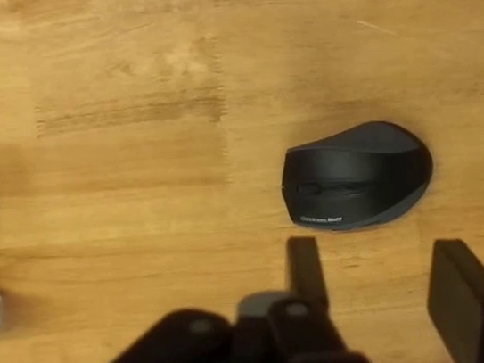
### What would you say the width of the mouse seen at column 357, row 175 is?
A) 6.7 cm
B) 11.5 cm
A

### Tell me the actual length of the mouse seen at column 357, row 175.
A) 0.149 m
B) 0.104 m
B

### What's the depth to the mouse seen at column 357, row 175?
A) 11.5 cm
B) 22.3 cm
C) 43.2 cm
C

